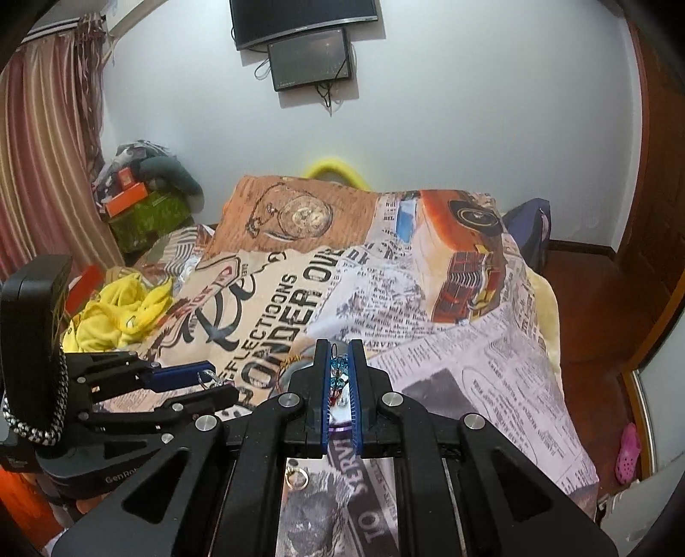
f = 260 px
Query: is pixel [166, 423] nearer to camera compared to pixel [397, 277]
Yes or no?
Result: yes
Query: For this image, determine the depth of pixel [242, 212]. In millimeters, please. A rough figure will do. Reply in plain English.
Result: About 651 millimetres.
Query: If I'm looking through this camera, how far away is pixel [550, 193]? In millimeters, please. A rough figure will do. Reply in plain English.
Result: 1086 millimetres, roughly.
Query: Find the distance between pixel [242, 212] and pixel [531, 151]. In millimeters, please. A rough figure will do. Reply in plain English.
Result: Estimated: 1436 millimetres.
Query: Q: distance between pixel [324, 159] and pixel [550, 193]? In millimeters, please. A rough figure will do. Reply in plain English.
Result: Straight line: 1336 millimetres.
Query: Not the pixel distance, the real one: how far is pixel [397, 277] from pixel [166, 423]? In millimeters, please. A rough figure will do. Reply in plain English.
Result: Around 344 millimetres, point to point.
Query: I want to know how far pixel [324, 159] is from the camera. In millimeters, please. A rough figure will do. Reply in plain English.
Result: Estimated at 1313 millimetres.
